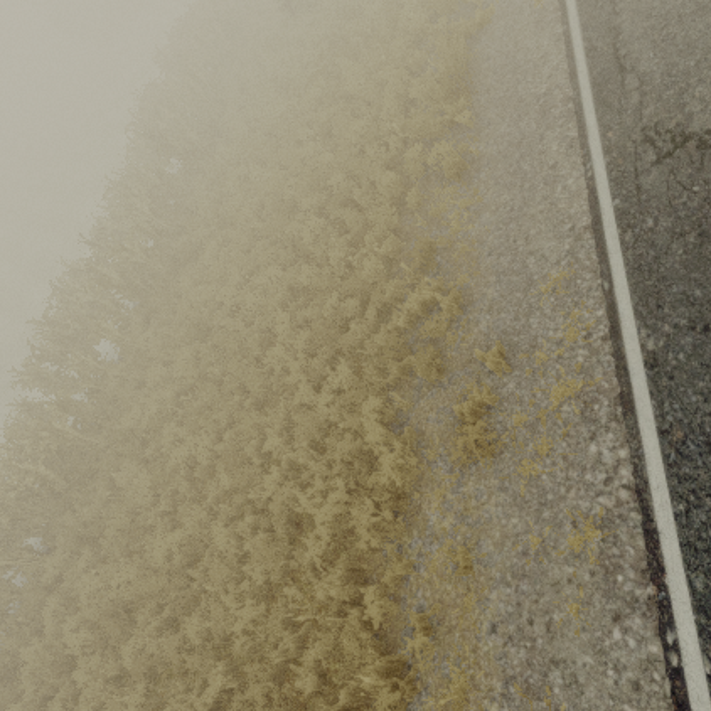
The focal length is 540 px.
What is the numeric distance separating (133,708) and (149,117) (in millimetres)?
20494

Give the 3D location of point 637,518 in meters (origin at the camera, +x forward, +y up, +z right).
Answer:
(5.39, -1.62, 2.87)

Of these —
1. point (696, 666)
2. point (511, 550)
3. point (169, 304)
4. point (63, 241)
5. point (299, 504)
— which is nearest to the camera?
point (696, 666)

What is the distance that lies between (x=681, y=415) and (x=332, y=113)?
36.8 feet

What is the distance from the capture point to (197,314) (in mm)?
13403

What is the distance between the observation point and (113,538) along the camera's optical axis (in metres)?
11.5

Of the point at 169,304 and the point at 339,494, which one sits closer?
the point at 339,494

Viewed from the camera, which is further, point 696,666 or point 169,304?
point 169,304

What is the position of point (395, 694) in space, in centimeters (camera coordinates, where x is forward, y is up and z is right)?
(625, -356, 47)

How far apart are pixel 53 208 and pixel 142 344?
24.1 m

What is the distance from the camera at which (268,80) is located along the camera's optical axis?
1710 centimetres

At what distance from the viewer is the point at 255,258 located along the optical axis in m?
13.4

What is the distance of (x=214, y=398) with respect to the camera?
11.6m

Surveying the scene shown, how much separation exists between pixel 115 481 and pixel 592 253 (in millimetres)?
11573

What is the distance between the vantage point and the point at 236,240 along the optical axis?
46.0 ft

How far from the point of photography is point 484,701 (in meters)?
5.89

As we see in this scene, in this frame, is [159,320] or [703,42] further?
[159,320]

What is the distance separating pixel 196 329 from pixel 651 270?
1023 centimetres

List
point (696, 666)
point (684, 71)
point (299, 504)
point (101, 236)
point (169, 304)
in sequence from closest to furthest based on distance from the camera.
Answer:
point (696, 666) < point (684, 71) < point (299, 504) < point (169, 304) < point (101, 236)

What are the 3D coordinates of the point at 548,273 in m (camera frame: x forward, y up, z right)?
(7.18, 1.16, 2.71)

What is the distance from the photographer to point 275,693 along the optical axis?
7551 mm
